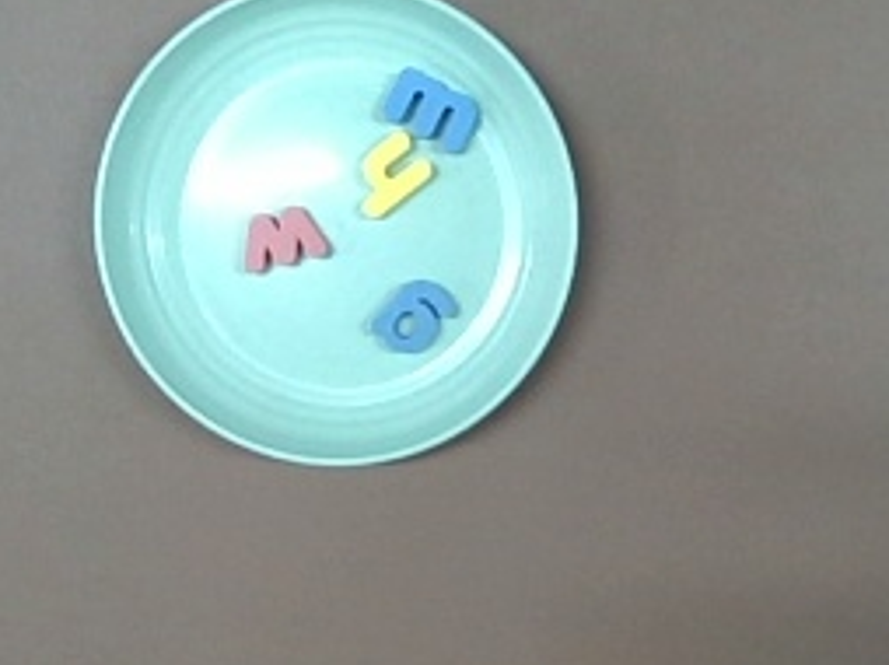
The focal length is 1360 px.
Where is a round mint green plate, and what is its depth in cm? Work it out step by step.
Position in the image: (334, 334)
Edges: (96, 222), (575, 222)
Size in pixels = 575 − 96 = 479 px
Physical size ≈ 19.9 cm
Distance = focal length × physical size / size in pixels = 1360 × 19.9 / 479 = 56.5 cm
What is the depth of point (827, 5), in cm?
56.8
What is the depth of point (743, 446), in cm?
59.4
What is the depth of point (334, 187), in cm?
57.7
